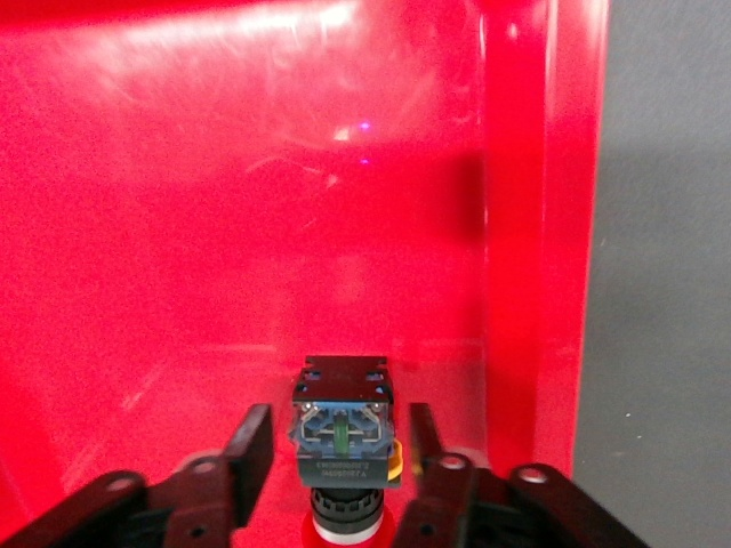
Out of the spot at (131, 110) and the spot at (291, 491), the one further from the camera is the spot at (291, 491).
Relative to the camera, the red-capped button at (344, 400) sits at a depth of 15.0 centimetres.
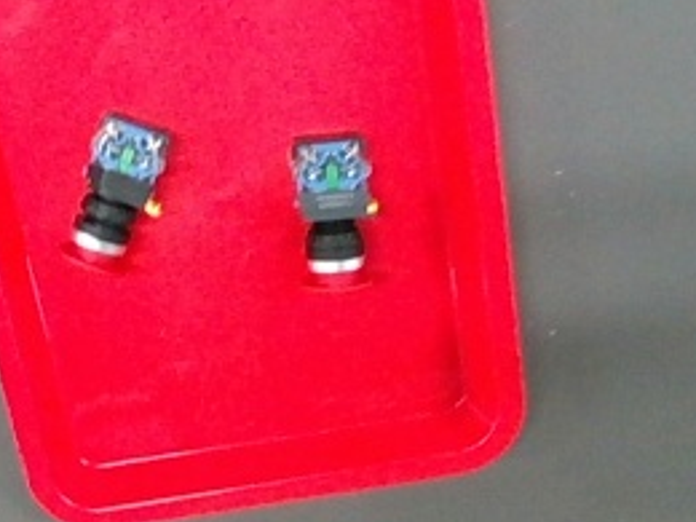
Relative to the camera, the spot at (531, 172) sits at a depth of 55.3 centimetres.
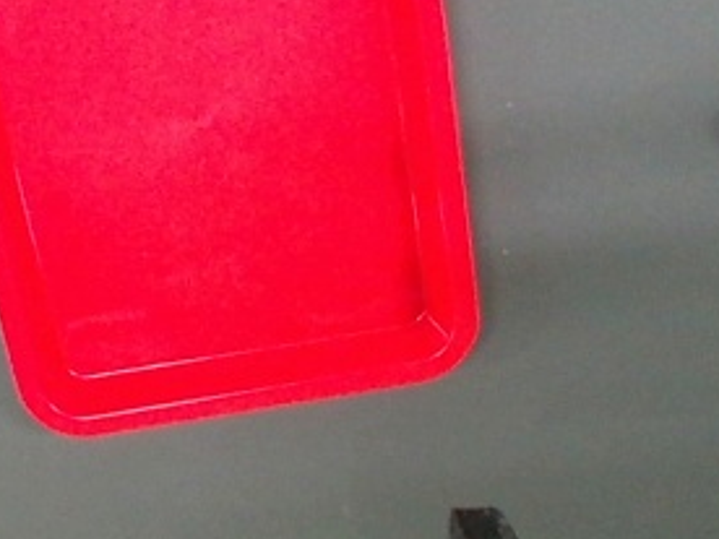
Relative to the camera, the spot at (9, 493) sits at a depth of 61.3 centimetres.
